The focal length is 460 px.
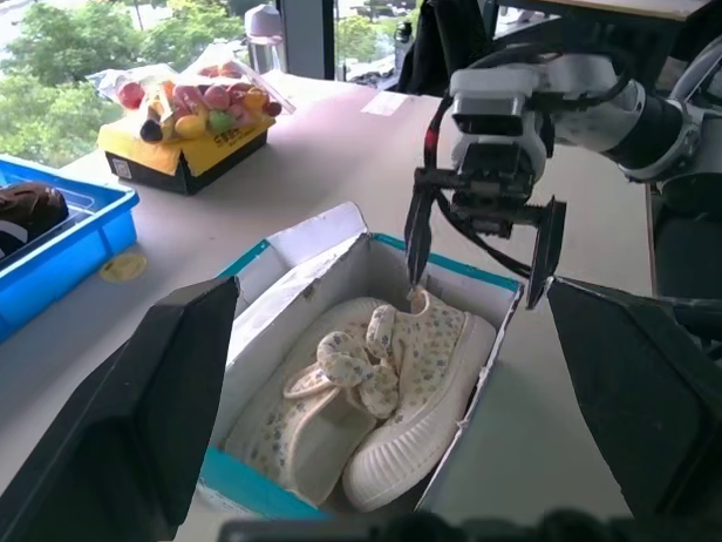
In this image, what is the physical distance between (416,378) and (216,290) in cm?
23.7

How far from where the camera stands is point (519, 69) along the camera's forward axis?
0.279 m

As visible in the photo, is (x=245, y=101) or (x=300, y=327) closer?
(x=300, y=327)

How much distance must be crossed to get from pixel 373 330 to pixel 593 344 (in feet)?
0.788

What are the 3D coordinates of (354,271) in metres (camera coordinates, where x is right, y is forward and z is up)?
(-0.006, 0.383, 0.000)

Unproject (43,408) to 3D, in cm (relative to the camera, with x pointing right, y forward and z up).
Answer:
(-24.1, 34.4, -10.5)

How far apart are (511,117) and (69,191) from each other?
0.447m

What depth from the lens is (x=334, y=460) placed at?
28.2cm

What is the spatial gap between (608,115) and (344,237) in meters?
0.219

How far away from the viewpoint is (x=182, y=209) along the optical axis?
0.552 meters

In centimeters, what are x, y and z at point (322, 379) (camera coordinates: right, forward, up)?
(-2.5, 29.6, -6.9)

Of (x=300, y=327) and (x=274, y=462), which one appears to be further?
(x=300, y=327)

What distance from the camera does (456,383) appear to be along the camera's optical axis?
0.301 m

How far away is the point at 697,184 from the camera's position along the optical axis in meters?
0.372

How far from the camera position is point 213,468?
0.844 ft

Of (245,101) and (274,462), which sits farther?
(245,101)

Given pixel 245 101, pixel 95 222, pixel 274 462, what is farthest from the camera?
pixel 245 101

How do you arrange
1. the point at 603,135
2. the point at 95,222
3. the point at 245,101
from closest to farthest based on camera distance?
the point at 603,135 < the point at 95,222 < the point at 245,101

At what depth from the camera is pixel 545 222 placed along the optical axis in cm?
29.5

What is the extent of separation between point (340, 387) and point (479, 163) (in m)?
0.165

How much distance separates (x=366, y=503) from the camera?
10.70 inches

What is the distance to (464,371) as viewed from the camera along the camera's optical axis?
1.014ft

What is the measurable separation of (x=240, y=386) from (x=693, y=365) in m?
0.285
